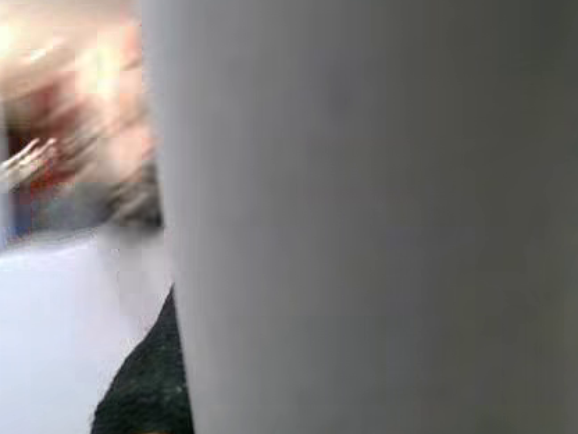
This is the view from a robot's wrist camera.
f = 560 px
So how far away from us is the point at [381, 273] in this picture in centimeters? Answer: 6.1
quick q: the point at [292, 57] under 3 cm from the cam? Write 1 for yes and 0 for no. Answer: 0
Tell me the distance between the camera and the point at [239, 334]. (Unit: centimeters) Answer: 6.9
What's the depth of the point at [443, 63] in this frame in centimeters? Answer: 6.2
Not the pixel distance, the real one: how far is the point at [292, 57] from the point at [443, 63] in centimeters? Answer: 1.7
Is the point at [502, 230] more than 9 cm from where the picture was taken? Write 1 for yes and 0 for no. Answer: 0
